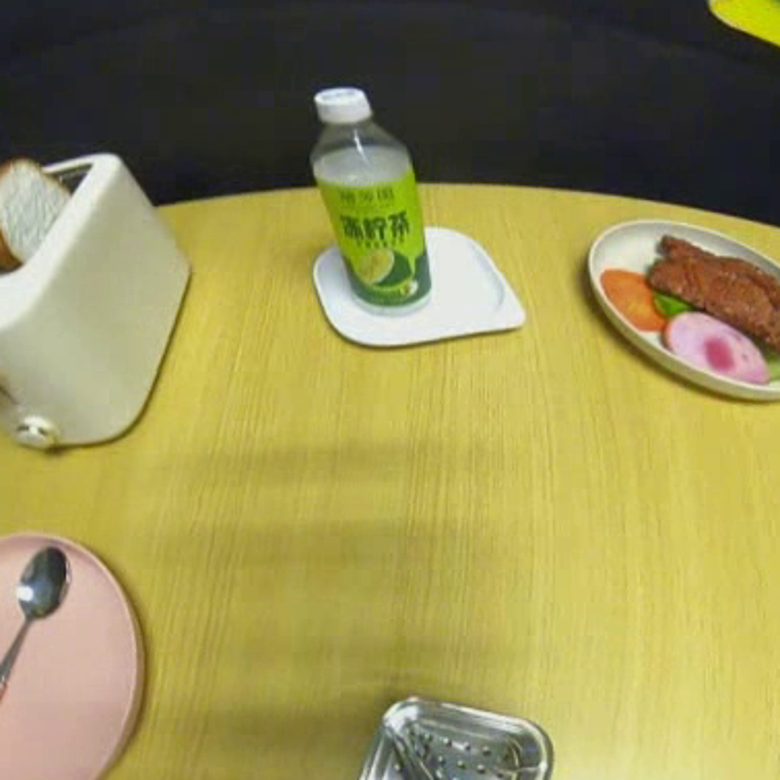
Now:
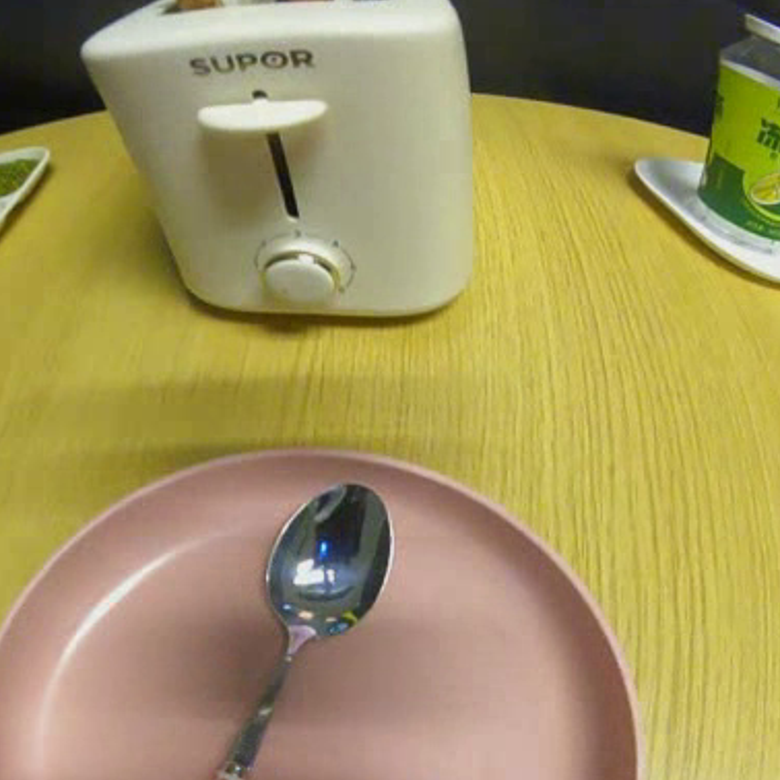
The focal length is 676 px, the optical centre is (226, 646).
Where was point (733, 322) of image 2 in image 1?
[333, 395]
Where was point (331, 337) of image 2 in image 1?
[74, 455]
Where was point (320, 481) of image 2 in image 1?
[42, 546]
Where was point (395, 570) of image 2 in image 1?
[66, 592]
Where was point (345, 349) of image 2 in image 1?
[79, 463]
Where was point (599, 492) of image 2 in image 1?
[183, 538]
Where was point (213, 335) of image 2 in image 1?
[18, 456]
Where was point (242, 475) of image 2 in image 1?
[6, 549]
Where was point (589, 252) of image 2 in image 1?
[243, 361]
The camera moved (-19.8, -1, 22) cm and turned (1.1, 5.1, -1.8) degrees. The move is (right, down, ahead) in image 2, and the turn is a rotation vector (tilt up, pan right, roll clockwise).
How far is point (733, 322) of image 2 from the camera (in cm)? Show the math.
Same point in image 1: (333, 395)
Lens distortion: too large to triangulate
Estimated depth: about 21.2 cm
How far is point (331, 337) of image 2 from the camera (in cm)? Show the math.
Same point in image 1: (74, 455)
Lens distortion: too large to triangulate
Estimated depth: about 25.7 cm
